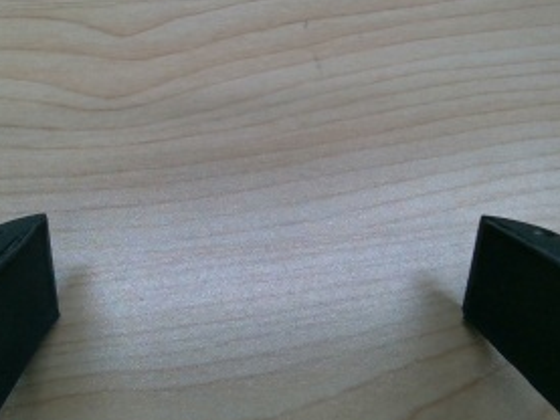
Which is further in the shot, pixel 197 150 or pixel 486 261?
pixel 197 150

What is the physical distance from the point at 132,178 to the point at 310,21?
78mm

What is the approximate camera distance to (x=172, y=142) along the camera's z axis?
0.116 m

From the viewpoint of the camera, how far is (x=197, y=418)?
8.8 cm

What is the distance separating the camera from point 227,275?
0.335 ft

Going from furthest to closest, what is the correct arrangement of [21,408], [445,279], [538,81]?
[538,81] → [445,279] → [21,408]

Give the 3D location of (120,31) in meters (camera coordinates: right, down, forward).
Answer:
(-0.050, -0.056, 0.132)

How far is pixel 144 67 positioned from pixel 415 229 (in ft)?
0.290

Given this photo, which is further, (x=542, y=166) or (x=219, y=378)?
(x=542, y=166)

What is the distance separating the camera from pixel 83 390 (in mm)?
87

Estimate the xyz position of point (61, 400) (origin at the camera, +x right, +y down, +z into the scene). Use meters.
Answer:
(-0.045, 0.040, 0.086)

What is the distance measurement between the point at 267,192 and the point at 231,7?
6.9 cm

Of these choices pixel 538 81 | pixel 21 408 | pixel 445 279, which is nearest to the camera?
pixel 21 408

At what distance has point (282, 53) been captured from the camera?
13.4cm

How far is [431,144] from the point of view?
0.126m

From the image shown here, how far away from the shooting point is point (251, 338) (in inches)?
3.81

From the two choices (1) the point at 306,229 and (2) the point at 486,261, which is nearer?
(2) the point at 486,261

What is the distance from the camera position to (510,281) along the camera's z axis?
0.083 meters

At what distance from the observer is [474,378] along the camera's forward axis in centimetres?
10.0

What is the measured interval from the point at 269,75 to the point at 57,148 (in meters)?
0.064

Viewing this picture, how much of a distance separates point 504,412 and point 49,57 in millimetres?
148

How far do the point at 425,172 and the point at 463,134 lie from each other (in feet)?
0.060

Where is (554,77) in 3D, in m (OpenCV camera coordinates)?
(0.081, -0.040, 0.142)
